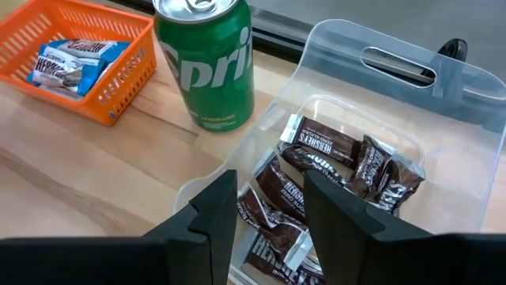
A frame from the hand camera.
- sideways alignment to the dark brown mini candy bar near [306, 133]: right 1.4 inches
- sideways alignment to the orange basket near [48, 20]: left 9.5 inches
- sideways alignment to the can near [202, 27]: left 1.6 inches
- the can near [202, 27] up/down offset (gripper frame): up 2.6 inches
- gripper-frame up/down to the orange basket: up 3.2 inches
